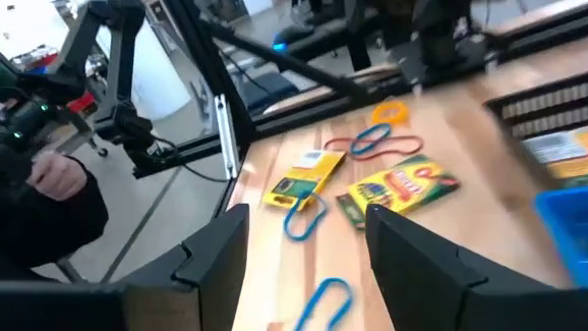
Q: Looking down the gripper's axis, how far ahead of the tips is the blue basket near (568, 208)? Measure in centimetres. Use a full sentence.
A: The approach-axis offset between the TCP and the blue basket is 9.9 cm.
Q: teleop check: sideways distance from claw to the blue basket? Measure in centimetres. Use a full sentence.
A: The left/right displacement of the blue basket relative to the tool tip is 18.5 cm right.
